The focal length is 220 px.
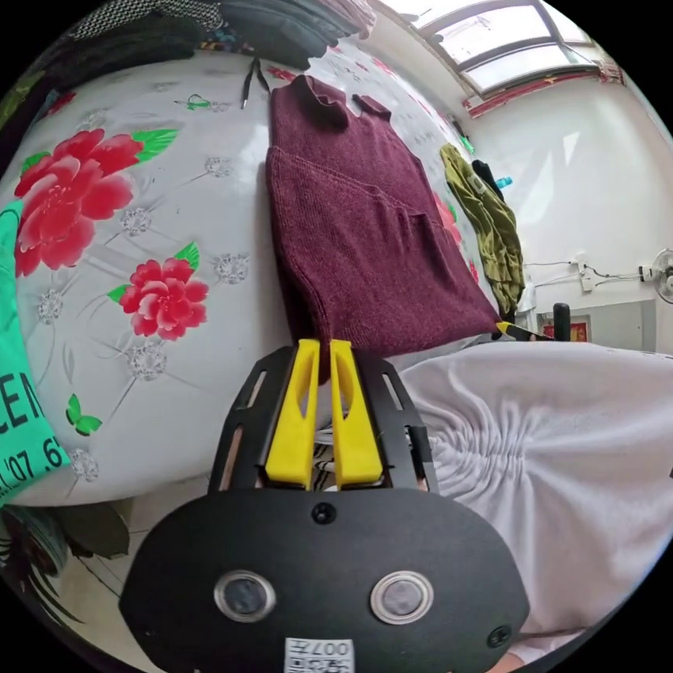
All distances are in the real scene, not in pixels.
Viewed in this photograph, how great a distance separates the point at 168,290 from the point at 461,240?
0.724 m

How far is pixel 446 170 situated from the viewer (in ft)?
2.192

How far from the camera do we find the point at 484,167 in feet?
2.280

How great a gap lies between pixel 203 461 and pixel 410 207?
50.3cm

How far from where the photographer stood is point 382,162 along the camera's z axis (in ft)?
1.181

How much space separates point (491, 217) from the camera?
2.339ft

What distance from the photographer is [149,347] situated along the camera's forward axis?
144mm

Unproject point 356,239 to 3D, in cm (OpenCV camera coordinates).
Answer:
(2.8, -13.3, 28.8)

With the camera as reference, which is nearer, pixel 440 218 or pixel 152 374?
pixel 152 374

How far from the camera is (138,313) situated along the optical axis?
0.142 m

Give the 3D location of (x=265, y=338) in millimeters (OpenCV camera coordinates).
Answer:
(-70, 2, 212)

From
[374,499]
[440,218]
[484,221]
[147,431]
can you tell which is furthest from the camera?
[484,221]

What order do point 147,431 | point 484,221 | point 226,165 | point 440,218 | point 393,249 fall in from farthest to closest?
point 484,221, point 440,218, point 393,249, point 226,165, point 147,431

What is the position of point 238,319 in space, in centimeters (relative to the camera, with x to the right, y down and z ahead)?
(-9.2, -1.7, 19.8)

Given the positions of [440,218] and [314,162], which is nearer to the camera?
[314,162]

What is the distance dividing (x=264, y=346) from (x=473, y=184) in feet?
3.499

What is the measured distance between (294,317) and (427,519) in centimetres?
21.3

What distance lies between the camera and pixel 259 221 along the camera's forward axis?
0.221m

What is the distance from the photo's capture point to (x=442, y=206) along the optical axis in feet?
1.797

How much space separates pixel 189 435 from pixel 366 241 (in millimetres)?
312

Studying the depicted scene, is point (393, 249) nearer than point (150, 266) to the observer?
No

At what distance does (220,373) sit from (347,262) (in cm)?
19.7

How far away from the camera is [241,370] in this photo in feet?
0.630
